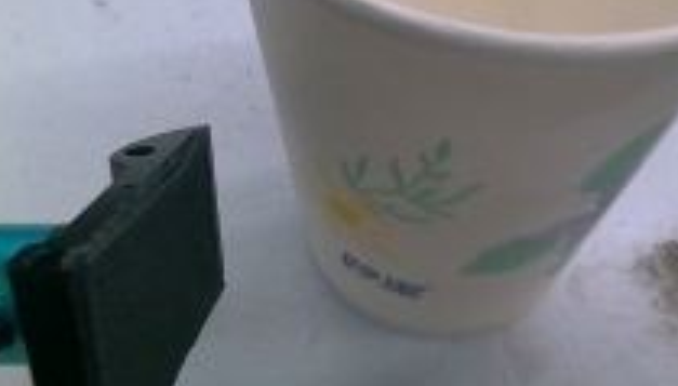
camera depth of the cup at (504, 47)	6 centimeters
point (449, 351) behind point (17, 316) (depth)	6 centimeters
point (660, 296) z distance from camera	13 centimeters
distance from camera to point (562, 313)	13 centimeters
distance camera to point (504, 306)	12 centimeters
dist point (368, 287) to the cup at (504, 47)	6 centimeters
nearest pick (point (368, 287), point (468, 238))	point (468, 238)
